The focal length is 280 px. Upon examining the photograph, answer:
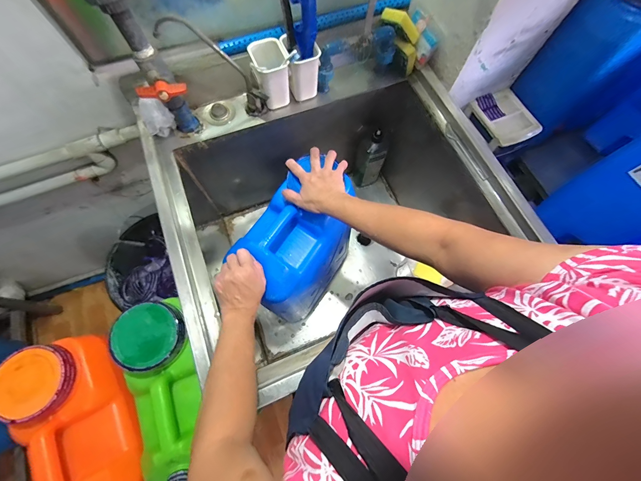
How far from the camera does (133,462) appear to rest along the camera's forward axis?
52.6 cm

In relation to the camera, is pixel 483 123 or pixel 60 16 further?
pixel 483 123

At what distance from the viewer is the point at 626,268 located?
20.9 cm

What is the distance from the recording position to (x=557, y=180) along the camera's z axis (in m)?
0.982

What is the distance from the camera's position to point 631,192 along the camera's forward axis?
0.581m

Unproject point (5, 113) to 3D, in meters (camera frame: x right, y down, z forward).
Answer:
(-0.674, -0.271, 0.603)

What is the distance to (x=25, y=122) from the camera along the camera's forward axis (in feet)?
2.066

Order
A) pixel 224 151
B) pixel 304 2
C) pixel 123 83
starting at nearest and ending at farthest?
1. pixel 304 2
2. pixel 123 83
3. pixel 224 151

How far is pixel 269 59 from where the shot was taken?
0.630m

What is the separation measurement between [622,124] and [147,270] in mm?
1559

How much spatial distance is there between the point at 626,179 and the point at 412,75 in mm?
516

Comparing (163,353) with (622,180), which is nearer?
(163,353)

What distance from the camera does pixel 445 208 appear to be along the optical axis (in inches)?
37.13

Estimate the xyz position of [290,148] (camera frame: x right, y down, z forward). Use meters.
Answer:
(-0.115, -0.349, 1.076)

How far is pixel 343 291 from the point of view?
0.956 m

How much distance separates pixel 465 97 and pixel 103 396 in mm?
1102

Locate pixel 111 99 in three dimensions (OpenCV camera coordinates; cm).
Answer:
(-49.8, -33.6, 67.0)

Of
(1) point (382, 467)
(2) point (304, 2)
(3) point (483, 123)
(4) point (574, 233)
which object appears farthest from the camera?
(3) point (483, 123)

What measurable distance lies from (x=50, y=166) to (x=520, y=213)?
115.7 cm

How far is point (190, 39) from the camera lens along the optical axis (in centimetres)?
61.0

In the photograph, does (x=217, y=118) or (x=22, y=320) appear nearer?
(x=217, y=118)

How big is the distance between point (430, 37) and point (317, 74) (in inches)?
11.03

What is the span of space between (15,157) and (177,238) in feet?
1.784
